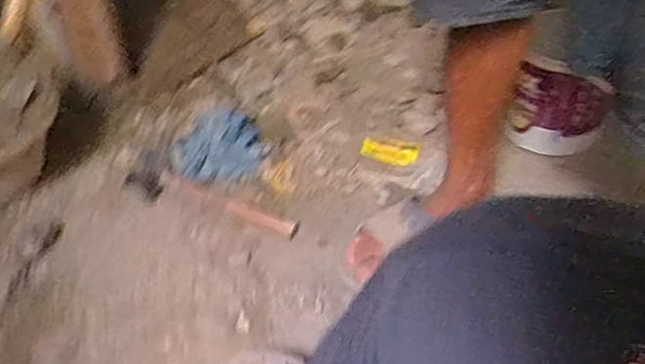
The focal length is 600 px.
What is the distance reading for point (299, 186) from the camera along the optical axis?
1061mm

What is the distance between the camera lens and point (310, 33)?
1346 millimetres

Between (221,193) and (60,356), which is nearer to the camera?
(60,356)

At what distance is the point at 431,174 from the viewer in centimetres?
105.5

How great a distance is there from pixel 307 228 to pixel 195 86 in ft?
1.437

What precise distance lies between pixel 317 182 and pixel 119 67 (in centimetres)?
46.6

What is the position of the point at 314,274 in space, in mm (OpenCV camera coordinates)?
(-13, 145, 950)

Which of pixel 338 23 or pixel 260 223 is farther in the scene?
pixel 338 23

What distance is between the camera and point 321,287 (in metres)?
0.936

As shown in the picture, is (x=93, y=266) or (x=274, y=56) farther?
(x=274, y=56)

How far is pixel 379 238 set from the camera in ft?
3.170

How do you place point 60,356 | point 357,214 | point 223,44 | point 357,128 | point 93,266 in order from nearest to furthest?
point 60,356 → point 93,266 → point 357,214 → point 357,128 → point 223,44

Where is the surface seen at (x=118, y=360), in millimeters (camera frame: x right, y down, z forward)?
(-281, 246, 833)

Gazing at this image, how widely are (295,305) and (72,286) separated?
0.335 meters

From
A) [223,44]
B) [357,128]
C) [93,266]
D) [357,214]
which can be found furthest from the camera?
[223,44]

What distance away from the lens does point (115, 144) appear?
108.4 centimetres

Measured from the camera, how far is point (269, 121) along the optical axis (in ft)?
3.754

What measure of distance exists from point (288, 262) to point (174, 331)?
0.662 feet

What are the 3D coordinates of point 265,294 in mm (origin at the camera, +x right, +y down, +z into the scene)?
(-86, 169, 910)

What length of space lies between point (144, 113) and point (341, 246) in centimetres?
44.5

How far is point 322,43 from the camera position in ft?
4.351

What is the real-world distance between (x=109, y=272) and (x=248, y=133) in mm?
342

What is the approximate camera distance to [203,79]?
1.272m
